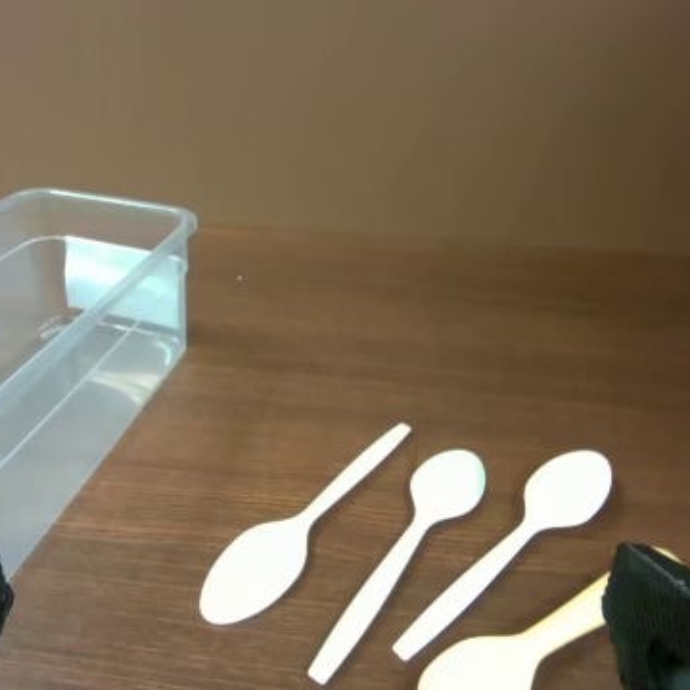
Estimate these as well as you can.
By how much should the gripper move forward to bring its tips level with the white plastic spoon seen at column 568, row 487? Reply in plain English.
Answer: 204 mm ahead.
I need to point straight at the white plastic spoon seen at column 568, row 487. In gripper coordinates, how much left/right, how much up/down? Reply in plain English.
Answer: Shift 142 mm to the right and 141 mm down.
